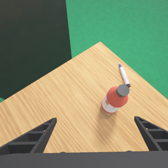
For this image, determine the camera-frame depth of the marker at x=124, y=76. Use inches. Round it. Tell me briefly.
Roughly 16 in from the viewpoint.
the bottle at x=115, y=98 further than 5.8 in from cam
yes
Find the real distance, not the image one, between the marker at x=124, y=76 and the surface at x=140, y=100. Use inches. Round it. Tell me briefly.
About 4 in.
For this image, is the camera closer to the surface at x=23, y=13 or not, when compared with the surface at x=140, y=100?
no
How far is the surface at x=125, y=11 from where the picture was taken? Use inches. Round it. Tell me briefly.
Somewhere near 66 in.
